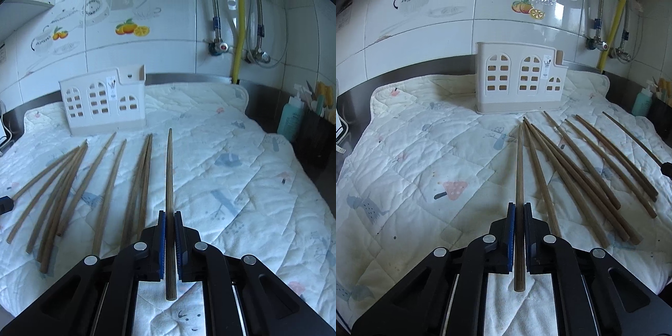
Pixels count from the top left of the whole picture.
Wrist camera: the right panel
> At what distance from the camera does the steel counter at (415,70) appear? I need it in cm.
31.1
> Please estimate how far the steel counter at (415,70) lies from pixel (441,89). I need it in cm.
9.7
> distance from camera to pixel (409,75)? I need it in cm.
31.1
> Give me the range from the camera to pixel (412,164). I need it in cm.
18.8
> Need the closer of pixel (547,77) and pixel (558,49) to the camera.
pixel (547,77)
